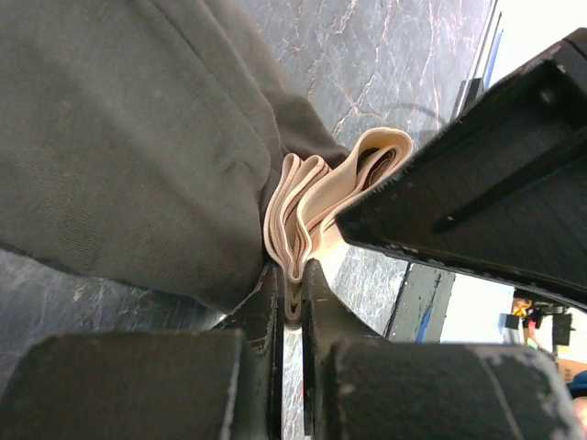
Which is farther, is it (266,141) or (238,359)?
(266,141)

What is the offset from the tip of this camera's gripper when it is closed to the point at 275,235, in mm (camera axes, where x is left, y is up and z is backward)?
(7, 14, 14)

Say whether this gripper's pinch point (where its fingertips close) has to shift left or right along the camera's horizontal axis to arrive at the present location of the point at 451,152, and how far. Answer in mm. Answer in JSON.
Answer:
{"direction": "right", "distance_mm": 48}

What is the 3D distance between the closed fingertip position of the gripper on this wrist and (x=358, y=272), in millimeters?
83

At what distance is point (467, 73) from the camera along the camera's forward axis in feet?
1.32

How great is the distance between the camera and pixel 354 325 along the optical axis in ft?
0.26

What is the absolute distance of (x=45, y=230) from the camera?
3.51 inches

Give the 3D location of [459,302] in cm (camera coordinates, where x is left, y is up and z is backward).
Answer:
(-18.3, -9.2, -40.8)

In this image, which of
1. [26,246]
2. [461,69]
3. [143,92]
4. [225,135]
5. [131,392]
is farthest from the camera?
[461,69]

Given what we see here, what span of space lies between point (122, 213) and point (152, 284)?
0.077ft

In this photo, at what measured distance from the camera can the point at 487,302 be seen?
0.55 meters

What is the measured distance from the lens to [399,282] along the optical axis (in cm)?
27.5

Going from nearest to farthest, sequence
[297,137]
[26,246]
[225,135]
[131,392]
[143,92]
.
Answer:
[131,392] < [26,246] < [143,92] < [225,135] < [297,137]

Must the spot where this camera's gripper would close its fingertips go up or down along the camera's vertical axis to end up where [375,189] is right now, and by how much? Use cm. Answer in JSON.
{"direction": "up", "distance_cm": 3.0}

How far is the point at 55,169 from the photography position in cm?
9.0

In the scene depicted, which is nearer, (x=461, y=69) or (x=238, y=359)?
(x=238, y=359)

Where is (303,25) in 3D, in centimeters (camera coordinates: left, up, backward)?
(-0.2, 9.2, -16.7)

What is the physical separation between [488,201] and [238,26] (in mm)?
105

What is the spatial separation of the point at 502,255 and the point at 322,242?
2.41 inches

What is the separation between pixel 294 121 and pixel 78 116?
0.09m

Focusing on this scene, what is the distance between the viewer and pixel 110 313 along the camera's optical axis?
103 millimetres

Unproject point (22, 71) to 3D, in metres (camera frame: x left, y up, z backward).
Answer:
(0.065, 0.036, -0.084)

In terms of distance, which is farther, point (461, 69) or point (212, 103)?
point (461, 69)

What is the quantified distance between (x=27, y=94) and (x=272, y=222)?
8.1 centimetres

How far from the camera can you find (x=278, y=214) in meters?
0.14

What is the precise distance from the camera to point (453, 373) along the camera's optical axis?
0.106 feet

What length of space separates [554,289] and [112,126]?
12.4 centimetres
